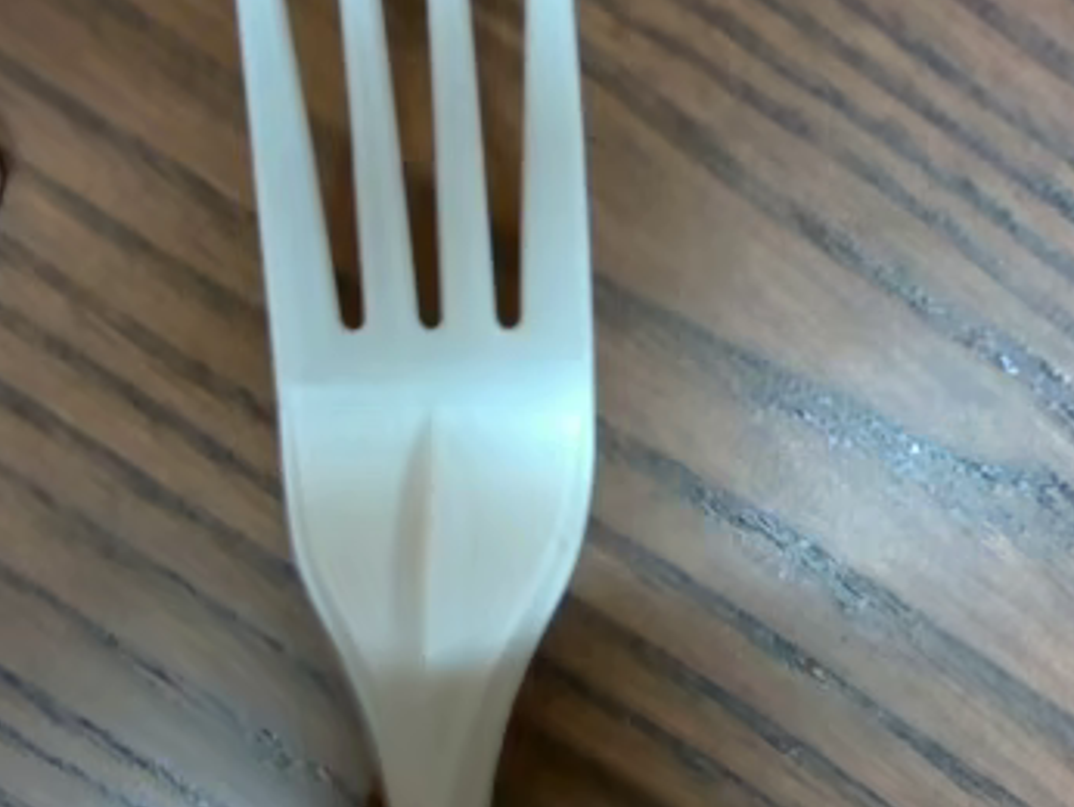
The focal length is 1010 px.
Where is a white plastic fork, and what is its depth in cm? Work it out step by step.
Pixel: (439, 414)
Edges: (291, 526), (588, 505)
Span in the image = sqrt((588 - 291)^2 + (526 - 505)^2) = 298 px
True span: about 2.6 cm
Depth = focal length * true span / span in the image = 1010 * 2.6 / 298 = 8.8 cm
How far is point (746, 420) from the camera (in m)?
0.088
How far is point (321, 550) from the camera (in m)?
0.088
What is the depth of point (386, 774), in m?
0.092
